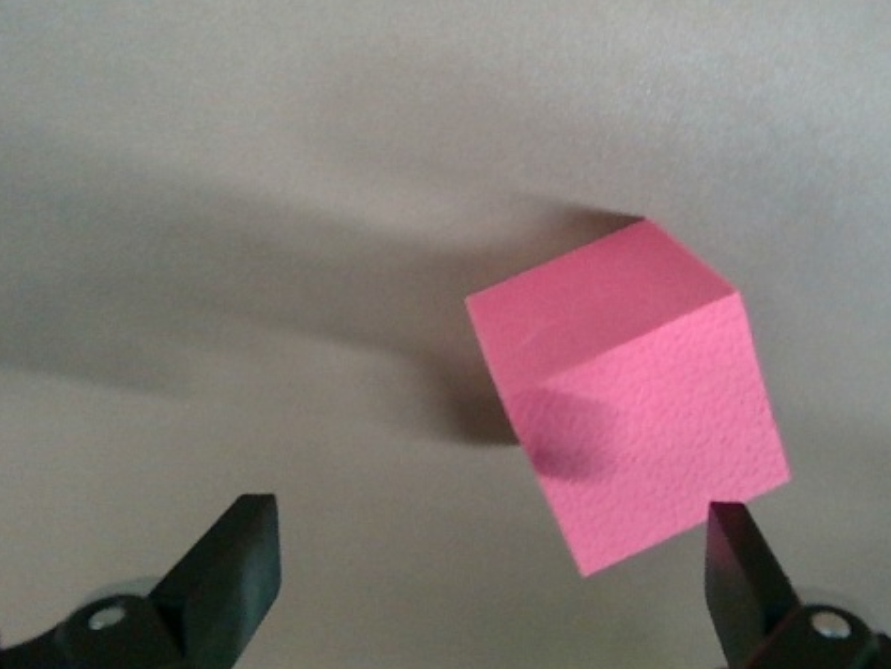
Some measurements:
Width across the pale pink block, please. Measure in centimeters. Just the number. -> 6.0
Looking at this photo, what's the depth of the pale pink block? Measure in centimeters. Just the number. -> 16.8
